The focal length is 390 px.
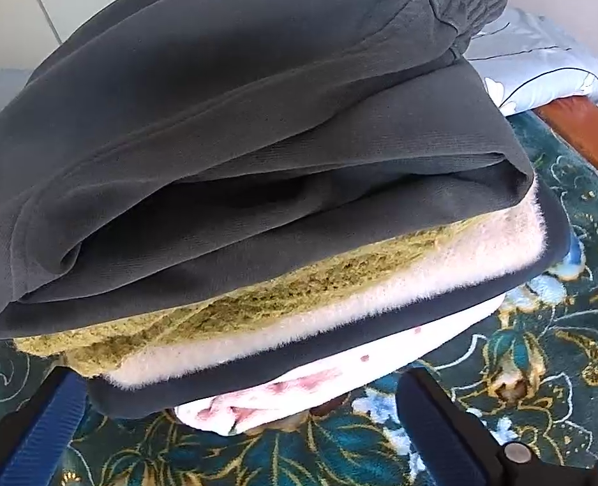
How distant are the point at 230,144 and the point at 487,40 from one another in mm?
619

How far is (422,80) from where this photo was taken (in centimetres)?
12.2

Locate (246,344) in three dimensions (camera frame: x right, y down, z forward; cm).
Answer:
(-2.9, 5.8, 21.8)

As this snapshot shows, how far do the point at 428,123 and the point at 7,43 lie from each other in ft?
5.676

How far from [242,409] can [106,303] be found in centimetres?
17.5

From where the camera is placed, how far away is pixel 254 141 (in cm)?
10.7

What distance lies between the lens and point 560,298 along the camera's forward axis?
0.982 ft

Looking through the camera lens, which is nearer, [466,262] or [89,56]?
[89,56]

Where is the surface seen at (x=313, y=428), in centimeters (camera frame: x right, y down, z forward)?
(1.5, 14.2, 27.9)

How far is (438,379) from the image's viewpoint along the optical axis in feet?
0.944

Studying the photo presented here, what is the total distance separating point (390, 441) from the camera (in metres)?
0.262

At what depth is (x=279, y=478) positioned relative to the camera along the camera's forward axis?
10.03 inches

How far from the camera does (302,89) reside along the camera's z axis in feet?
0.354

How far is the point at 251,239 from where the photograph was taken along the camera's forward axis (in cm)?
13.9

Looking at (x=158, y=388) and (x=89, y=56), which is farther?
(x=158, y=388)

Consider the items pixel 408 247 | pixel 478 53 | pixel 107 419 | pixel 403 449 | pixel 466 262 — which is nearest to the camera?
pixel 408 247

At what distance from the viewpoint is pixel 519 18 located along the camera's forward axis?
1.820 feet

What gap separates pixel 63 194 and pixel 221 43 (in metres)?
0.069

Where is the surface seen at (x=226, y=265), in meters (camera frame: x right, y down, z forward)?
(-0.026, 0.008, 0.141)

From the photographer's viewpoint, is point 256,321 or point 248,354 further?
point 248,354

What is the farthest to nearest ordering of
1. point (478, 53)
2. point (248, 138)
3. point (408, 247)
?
point (478, 53) > point (408, 247) > point (248, 138)

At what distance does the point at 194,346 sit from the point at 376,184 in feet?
0.461

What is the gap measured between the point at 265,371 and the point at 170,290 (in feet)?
0.417
